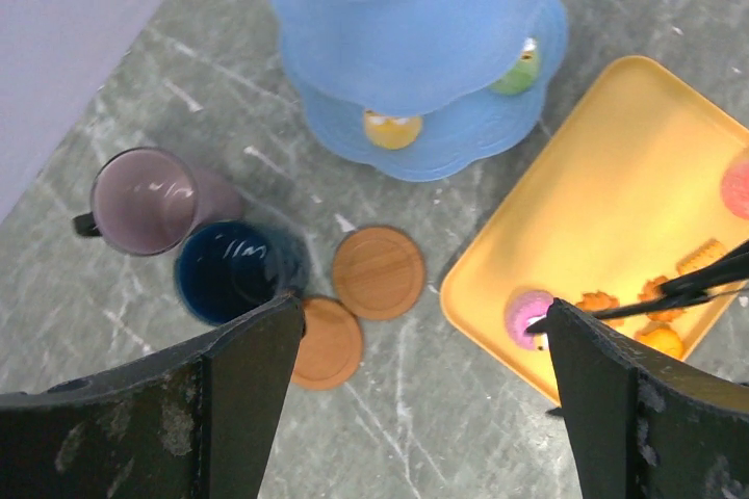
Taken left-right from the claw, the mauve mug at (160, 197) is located 261 millimeters left.
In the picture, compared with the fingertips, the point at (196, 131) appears higher.
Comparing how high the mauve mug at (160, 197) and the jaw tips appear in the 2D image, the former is higher.
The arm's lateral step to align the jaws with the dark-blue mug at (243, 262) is 187 millimeters left.
